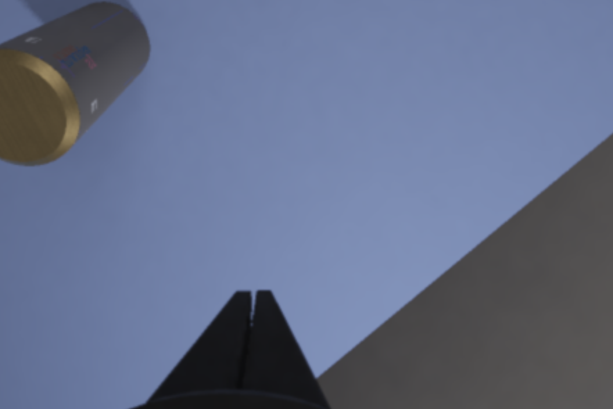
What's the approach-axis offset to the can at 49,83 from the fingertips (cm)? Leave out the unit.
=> 9.9
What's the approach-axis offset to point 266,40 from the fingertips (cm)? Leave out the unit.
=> 23.3
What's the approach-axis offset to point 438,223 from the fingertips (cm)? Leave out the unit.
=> 23.1
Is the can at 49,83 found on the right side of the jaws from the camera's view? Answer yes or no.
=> no
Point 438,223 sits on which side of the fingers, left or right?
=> right
